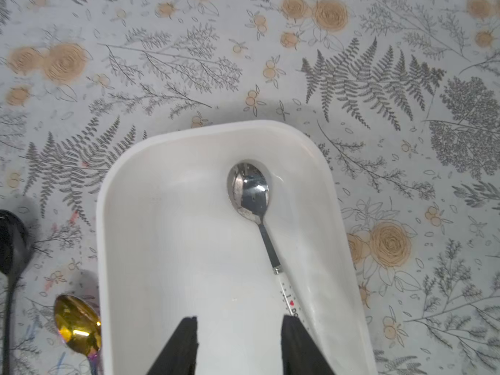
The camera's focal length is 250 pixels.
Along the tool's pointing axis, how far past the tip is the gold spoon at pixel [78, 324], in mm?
Around 65 mm.
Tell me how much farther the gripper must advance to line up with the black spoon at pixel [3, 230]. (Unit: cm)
Around 9.9 cm.
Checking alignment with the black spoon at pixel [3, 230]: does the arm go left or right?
Left.
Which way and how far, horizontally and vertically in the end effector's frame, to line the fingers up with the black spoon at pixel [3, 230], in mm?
193 mm to the left; 28 mm down.
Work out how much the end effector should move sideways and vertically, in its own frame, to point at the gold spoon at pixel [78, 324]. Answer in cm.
12.8 cm to the left; 8.6 cm down.
